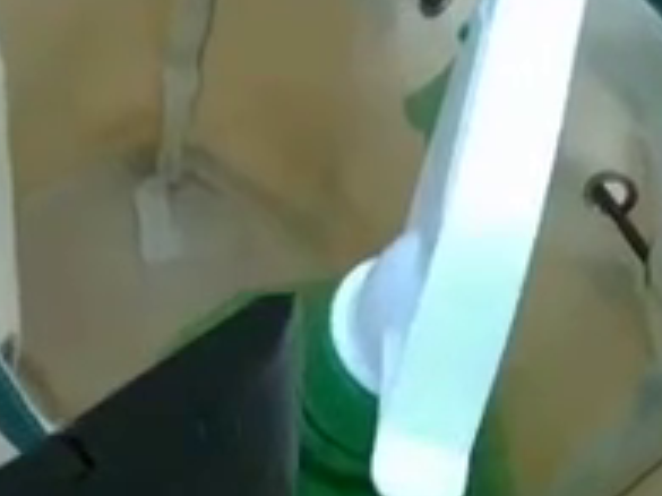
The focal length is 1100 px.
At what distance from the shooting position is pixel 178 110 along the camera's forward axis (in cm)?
30.1

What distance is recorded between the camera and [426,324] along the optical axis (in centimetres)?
15.7

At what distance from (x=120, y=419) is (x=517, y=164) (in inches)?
3.74

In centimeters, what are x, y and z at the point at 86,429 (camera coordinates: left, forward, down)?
(1.7, 7.8, 1.2)

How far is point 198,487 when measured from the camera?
0.244ft

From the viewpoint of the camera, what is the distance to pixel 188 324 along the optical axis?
12.12 inches

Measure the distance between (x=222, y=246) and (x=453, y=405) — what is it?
0.573ft

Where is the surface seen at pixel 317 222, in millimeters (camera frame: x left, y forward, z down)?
(3, 312, -8)

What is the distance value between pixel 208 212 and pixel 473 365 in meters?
0.18

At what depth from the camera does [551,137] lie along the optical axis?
0.16 meters

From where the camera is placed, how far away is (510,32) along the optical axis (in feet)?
0.54

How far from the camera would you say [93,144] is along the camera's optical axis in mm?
307

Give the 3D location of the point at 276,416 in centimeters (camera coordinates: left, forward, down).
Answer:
(0.4, 9.3, 1.4)

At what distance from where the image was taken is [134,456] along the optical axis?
7.3 cm

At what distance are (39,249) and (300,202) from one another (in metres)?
0.07

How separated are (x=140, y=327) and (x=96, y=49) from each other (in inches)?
3.03

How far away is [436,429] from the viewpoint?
15.3 cm
